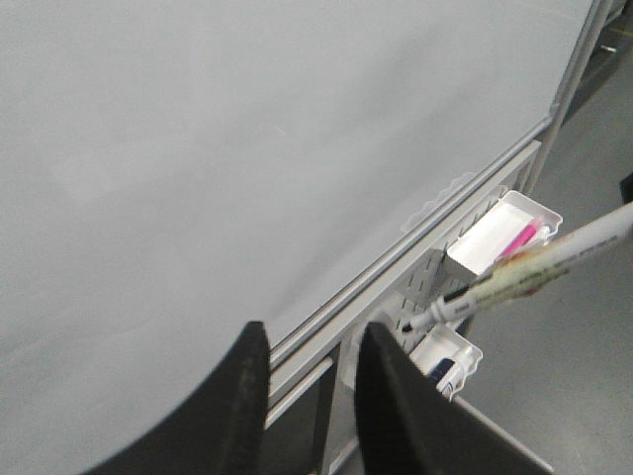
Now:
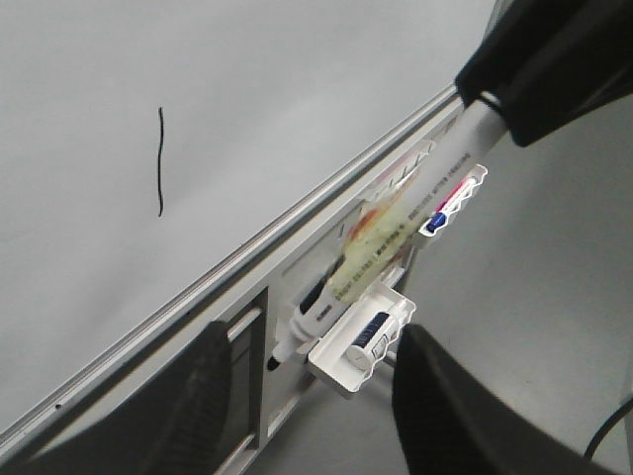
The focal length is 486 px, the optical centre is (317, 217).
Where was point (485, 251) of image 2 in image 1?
[553, 289]
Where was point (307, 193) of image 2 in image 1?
[384, 253]
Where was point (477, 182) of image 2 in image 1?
[552, 232]
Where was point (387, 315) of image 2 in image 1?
[452, 362]
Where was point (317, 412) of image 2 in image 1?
hidden
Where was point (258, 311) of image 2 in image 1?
[330, 361]
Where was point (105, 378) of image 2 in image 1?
hidden
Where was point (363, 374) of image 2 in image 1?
hidden
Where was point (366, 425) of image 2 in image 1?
hidden
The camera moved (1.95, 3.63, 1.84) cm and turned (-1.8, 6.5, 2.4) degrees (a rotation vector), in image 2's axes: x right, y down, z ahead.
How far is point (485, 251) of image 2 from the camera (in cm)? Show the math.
In image 1: (553, 289)
Lens distortion: small
With the camera's turn undone = (553, 289) rotated by (1.8, -6.5, -2.4) degrees = (490, 262)
Disparity in y = 262 - 251 = 11 px
Pixels from centre = 262 - 217 = 45 px
Depth = (focal length * move down - pixels from centre * move ahead) / disparity = (486 * 3.63 - 45 * 1.84) / 11 = (1764.18 - 82.8) / 11 = 1681.38 / 11 = 152.9 cm
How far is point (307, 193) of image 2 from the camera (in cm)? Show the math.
In image 1: (384, 253)
Lens distortion: small
With the camera's turn undone = (384, 253) rotated by (1.8, -6.5, -2.4) degrees = (330, 236)
Disparity in y = 236 - 193 = 43 px
Pixels from centre = 236 - 217 = 19 px
Depth = (focal length * move down - pixels from centre * move ahead) / disparity = (486 * 3.63 - 19 * 1.84) / 43 = (1764.18 - 34.96) / 43 = 1729.22 / 43 = 40.2 cm
